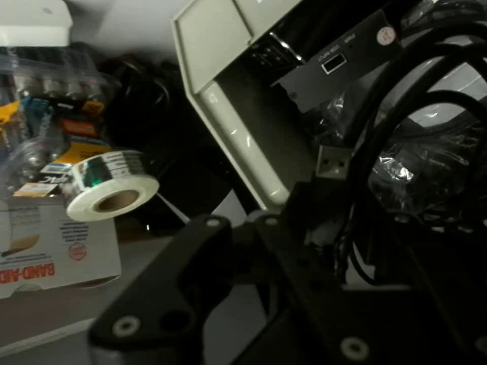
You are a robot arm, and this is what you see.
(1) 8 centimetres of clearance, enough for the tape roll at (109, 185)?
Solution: Yes.
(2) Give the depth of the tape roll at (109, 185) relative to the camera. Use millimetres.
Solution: 245 millimetres.
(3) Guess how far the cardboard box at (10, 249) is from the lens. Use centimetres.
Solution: 26.9 centimetres.
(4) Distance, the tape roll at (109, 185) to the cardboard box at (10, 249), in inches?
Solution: 3.8 inches.
